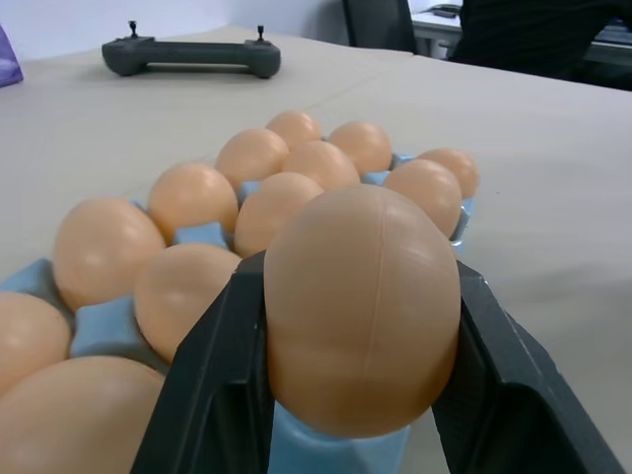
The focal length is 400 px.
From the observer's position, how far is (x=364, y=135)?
24.3 centimetres

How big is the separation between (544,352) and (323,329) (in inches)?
1.39

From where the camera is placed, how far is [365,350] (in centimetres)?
6.3

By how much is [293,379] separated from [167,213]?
142 mm

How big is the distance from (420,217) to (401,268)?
14 millimetres

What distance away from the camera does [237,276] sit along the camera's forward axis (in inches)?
2.97

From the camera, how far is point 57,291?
5.88 inches

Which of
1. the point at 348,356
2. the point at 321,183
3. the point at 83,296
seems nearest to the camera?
the point at 348,356

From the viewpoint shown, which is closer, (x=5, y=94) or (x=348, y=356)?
(x=348, y=356)

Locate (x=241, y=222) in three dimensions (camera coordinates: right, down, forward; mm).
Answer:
(-33, -6, 177)

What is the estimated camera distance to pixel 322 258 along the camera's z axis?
2.59 inches

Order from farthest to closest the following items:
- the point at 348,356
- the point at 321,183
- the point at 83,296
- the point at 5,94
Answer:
the point at 5,94 > the point at 321,183 > the point at 83,296 > the point at 348,356

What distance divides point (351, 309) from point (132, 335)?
9.5 cm

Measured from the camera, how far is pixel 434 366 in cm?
6.5

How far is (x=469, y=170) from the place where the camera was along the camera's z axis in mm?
235

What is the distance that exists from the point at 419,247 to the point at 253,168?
6.53 inches

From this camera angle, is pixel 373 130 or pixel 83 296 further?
pixel 373 130

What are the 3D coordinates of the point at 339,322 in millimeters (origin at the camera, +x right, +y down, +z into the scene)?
(4, 14, 63)

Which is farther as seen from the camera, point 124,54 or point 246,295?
point 124,54

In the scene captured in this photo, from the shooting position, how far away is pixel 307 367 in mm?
64

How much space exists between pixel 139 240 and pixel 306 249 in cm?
11.7

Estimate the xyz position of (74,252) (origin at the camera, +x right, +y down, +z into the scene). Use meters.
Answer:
(-0.092, 0.006, 0.150)

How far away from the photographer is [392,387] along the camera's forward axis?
0.208 ft
